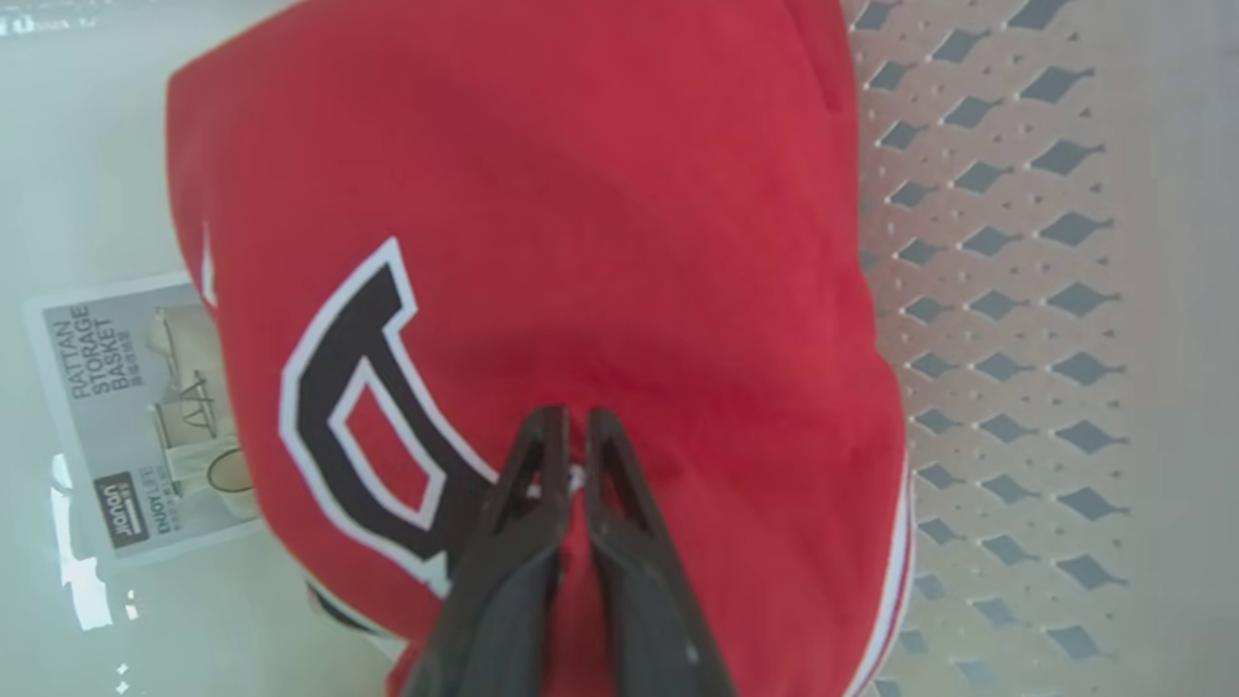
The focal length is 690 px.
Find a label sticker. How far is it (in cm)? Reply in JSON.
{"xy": [130, 416], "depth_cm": 15.7}
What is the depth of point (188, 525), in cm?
16.3
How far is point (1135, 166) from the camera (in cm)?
10.4
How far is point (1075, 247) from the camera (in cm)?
11.3
